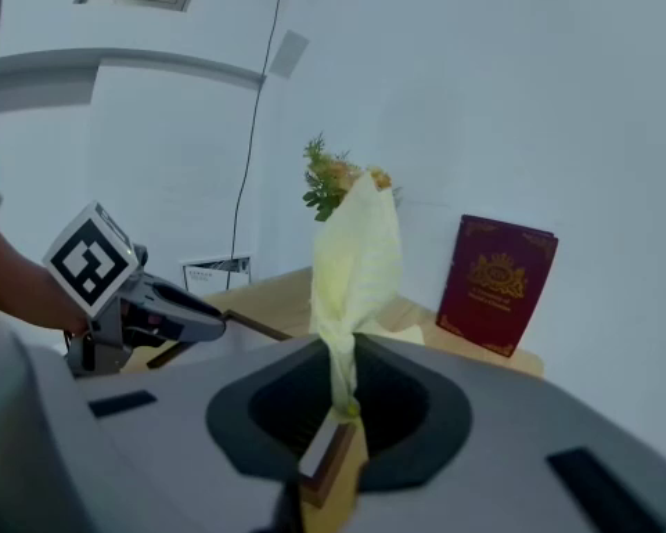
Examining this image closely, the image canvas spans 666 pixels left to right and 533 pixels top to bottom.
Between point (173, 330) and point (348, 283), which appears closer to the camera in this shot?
point (348, 283)

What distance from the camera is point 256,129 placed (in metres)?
0.751

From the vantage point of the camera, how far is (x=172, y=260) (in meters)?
0.746

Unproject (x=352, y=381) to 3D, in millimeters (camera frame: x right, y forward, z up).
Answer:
(10, 106, -61)

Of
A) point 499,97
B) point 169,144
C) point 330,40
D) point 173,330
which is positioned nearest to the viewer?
point 173,330

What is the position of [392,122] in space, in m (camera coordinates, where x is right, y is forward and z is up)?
(0.141, 0.407, 0.336)

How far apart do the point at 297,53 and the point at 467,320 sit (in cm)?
111.2

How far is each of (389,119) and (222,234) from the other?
78.5cm

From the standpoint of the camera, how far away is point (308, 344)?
9.9cm

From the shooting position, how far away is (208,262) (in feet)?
2.762

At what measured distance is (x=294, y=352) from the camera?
0.089 meters

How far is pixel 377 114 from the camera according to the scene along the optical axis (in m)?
0.430

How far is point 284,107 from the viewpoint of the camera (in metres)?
0.752

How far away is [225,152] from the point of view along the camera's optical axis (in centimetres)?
72.4

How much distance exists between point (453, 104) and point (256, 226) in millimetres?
866

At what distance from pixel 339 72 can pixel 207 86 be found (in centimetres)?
54.7

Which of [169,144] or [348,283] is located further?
[169,144]

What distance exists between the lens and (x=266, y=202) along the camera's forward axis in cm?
88.3

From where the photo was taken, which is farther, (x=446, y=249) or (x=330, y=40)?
(x=330, y=40)

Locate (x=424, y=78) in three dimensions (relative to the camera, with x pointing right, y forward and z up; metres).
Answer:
(0.198, 0.314, 0.399)

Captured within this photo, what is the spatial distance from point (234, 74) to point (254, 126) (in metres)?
0.252

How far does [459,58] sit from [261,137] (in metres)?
0.794

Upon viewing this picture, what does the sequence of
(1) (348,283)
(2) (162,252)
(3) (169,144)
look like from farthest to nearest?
(2) (162,252) > (3) (169,144) > (1) (348,283)
